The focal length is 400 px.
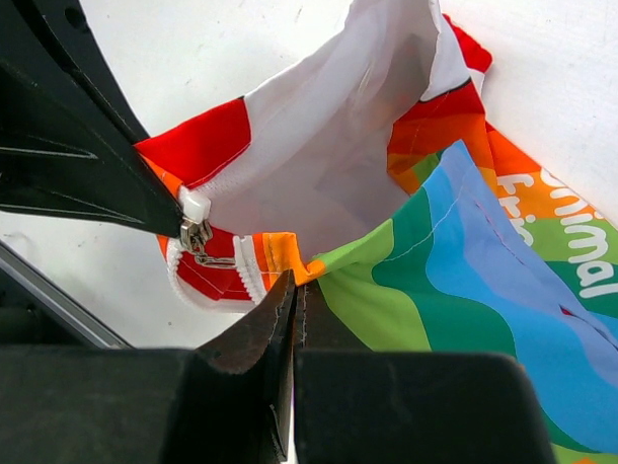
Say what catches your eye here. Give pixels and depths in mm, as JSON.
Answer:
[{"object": "rainbow panel", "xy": [467, 254], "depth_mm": 246}, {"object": "metal zipper slider", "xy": [194, 235], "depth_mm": 132}]

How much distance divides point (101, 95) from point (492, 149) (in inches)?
10.82

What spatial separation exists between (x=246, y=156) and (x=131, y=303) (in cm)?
33.6

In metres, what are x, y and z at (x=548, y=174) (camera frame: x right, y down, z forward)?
(0.181, -0.043, 0.297)

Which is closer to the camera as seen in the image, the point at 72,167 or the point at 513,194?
the point at 72,167

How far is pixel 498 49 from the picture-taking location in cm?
32.1

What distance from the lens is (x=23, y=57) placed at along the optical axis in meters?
0.109

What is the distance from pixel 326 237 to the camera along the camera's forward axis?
11.98 inches

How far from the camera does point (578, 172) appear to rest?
0.976ft

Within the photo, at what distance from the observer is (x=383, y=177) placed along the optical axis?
0.313 metres

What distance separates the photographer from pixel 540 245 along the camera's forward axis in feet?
0.941

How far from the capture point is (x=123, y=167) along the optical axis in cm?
12.2

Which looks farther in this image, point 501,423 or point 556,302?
point 556,302

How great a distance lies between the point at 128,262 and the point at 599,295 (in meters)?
0.416

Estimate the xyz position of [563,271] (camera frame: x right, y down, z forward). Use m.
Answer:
(0.181, 0.028, 0.278)

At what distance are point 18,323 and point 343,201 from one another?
1.199ft

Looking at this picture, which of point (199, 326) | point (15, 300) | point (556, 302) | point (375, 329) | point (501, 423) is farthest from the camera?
point (15, 300)

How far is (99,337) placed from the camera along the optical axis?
1.369 feet
